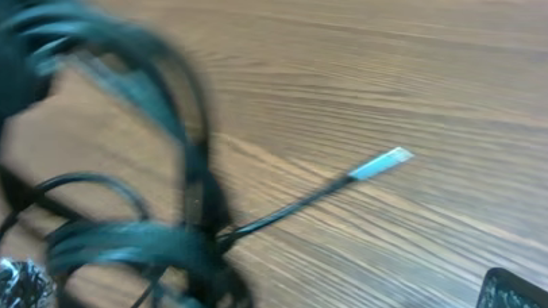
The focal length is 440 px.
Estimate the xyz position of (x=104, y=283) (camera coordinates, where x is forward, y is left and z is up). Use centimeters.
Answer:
(40.5, 15.5, -11.8)

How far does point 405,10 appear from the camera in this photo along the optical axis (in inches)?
21.65

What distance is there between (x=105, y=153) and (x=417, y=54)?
381 millimetres

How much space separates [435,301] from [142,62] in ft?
0.949

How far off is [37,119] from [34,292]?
587 millimetres

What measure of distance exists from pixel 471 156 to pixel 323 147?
136 millimetres

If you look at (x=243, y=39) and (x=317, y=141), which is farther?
(x=243, y=39)

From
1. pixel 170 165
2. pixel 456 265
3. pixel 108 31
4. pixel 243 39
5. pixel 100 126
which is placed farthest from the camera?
pixel 243 39

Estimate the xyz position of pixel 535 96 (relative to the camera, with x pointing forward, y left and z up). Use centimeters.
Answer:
(41.4, -24.8, 5.5)

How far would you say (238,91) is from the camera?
1.742ft

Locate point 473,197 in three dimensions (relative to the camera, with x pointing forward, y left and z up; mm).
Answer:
(366, -164, -36)

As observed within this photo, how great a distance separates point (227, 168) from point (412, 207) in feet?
0.612

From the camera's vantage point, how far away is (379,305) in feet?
1.088

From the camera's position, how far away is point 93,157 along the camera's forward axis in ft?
1.706

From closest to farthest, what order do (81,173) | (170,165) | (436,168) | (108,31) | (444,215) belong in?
1. (108,31)
2. (444,215)
3. (436,168)
4. (170,165)
5. (81,173)

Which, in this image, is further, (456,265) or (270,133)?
(270,133)

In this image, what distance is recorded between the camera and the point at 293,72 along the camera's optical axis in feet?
1.731

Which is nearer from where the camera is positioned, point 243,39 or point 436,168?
point 436,168

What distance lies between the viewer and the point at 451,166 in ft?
1.278

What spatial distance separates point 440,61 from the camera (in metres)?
0.476

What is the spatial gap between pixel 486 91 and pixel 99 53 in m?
0.412

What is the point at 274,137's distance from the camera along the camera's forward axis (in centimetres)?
46.6

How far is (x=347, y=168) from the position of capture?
16.46 inches
